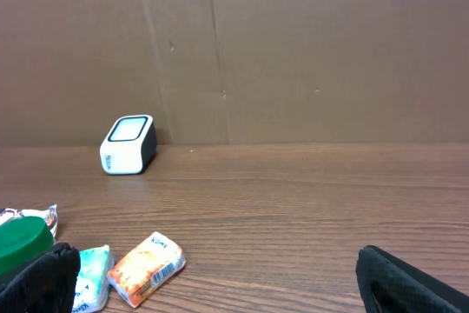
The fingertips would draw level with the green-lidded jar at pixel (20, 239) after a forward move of six inches.
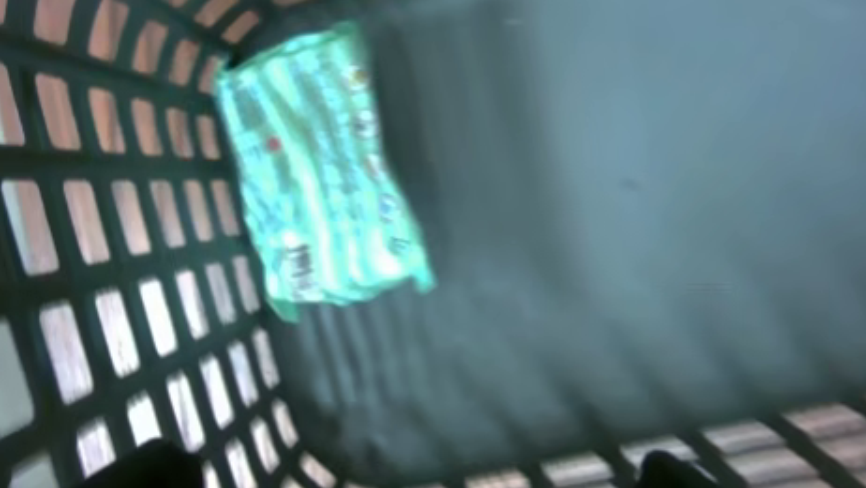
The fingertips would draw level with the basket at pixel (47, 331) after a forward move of three inches.
